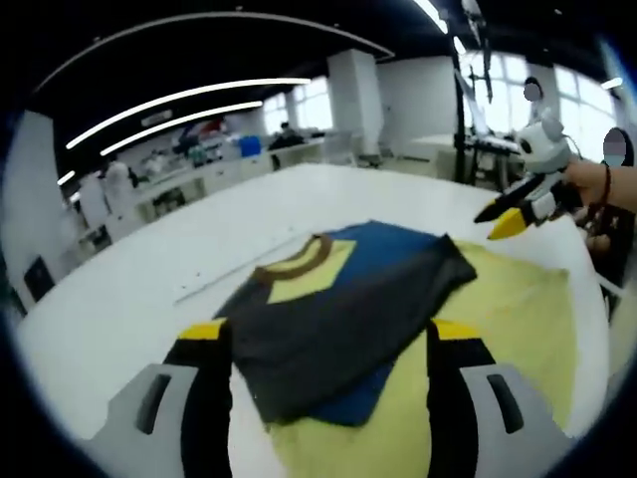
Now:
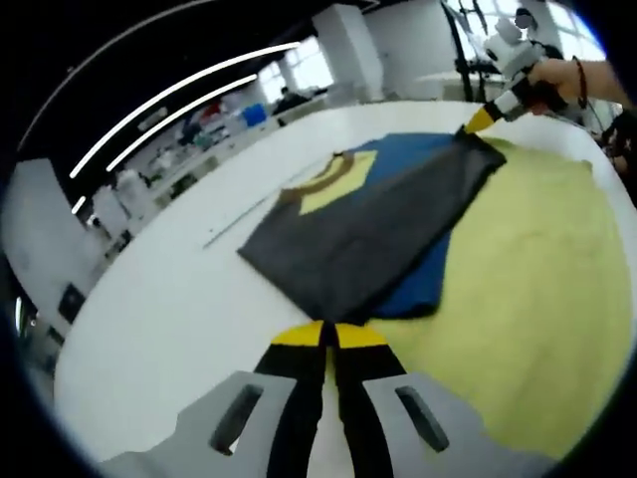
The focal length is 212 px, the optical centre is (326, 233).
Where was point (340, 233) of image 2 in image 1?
[301, 338]
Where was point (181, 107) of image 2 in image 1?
[185, 114]
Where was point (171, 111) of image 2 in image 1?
[175, 115]
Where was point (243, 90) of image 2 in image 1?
[246, 114]
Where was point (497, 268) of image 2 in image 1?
hidden
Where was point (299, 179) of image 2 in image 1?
[275, 255]
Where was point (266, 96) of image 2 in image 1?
[266, 126]
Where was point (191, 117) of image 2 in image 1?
[192, 127]
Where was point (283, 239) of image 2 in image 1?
[249, 326]
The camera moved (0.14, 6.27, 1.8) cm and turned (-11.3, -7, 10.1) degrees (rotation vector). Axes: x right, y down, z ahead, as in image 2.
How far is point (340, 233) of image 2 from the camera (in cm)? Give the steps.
Match in image 1: (301, 338)
Lens distortion: too large to triangulate
Depth ≈ 18.4 cm
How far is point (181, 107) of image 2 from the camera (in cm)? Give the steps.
Match in image 1: (185, 114)
Lens distortion: too large to triangulate
Depth ≈ 410.2 cm
